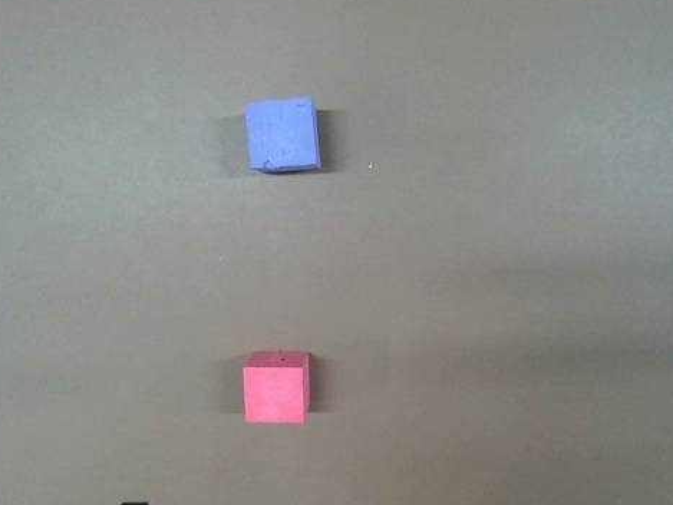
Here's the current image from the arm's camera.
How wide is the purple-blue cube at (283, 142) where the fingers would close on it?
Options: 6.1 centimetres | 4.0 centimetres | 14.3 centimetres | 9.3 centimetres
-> 6.1 centimetres
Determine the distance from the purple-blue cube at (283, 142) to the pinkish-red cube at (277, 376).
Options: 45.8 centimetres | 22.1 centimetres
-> 22.1 centimetres
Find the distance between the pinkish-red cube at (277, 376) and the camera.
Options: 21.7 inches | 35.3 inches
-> 21.7 inches
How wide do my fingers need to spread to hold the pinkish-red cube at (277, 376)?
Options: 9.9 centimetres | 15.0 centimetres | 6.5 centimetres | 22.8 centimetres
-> 6.5 centimetres
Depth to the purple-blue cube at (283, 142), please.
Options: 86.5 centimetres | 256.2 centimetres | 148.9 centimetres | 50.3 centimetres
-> 50.3 centimetres
